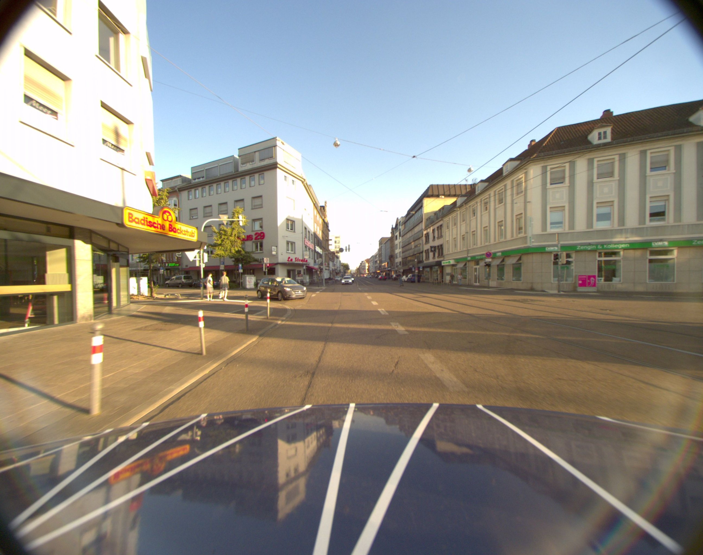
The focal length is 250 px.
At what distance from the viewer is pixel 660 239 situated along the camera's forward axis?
18.1m

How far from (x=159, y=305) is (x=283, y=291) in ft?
20.1

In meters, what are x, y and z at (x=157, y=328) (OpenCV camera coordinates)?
(-5.74, 1.41, 7.26)

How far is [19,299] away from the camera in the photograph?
5647 millimetres

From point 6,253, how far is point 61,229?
50.8ft

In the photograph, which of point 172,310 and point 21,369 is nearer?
point 21,369

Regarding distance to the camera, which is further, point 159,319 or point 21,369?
point 159,319

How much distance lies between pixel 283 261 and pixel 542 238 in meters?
28.4

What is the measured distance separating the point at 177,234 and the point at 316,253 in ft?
142

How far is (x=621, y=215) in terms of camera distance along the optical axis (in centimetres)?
1895

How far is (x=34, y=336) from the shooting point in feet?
19.2

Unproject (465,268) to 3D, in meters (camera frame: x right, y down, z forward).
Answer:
(16.23, -1.74, 35.50)

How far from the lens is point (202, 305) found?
13.0 metres

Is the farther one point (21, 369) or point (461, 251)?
point (461, 251)

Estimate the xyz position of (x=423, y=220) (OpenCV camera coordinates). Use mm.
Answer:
(15452, -13101, 53789)

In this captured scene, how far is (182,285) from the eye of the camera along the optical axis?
112 feet

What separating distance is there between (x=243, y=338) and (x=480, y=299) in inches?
517

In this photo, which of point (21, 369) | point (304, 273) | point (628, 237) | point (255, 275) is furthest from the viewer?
point (304, 273)

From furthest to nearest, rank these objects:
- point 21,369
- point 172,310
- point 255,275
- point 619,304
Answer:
point 255,275 → point 619,304 → point 172,310 → point 21,369

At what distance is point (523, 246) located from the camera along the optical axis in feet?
73.4

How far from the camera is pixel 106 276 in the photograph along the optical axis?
28.3 ft

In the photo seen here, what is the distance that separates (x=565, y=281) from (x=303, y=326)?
2300 cm

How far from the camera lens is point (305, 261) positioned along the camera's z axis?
3519 cm
